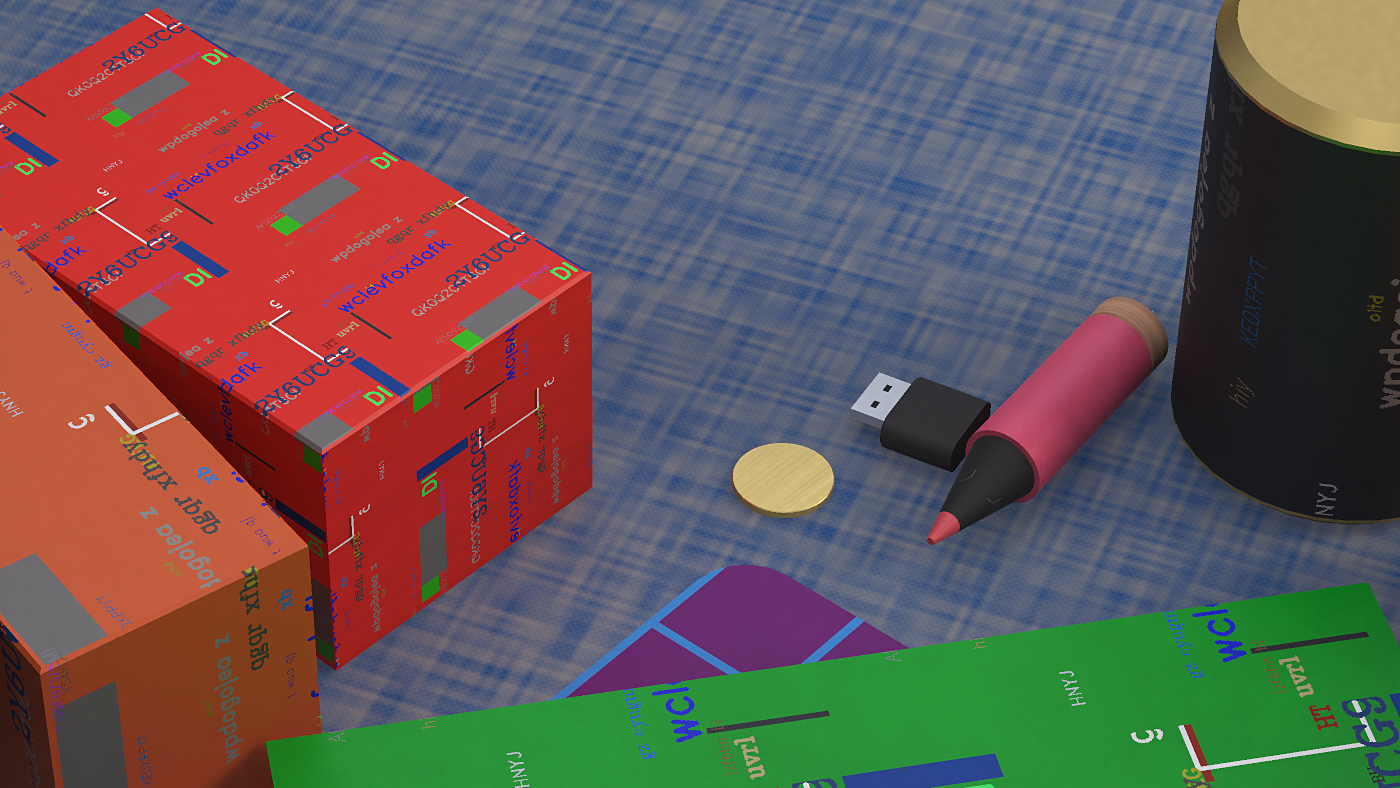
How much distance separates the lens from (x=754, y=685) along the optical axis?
0.795m

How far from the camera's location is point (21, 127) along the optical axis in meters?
0.868

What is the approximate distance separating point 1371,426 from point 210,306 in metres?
0.246

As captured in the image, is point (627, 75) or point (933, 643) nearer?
point (933, 643)

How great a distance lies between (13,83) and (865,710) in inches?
12.26

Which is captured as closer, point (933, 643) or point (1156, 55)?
point (933, 643)

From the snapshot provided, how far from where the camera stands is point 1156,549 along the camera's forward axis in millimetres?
865

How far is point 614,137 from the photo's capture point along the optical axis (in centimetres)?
97.0

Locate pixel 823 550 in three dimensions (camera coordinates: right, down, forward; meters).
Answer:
(0.027, 0.034, 0.863)

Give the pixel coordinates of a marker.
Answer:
(1054, 413)

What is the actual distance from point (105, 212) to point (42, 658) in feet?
0.467

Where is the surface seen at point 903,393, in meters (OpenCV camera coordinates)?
(0.045, 0.000, 0.892)

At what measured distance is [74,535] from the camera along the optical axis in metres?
0.759

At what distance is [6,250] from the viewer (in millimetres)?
822

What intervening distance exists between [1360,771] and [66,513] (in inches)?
10.06

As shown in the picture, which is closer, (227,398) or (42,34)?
(227,398)

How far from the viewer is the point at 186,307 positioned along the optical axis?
82.4cm

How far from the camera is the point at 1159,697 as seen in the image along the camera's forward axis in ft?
2.606

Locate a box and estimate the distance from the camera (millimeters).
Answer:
(310,312), 824 millimeters
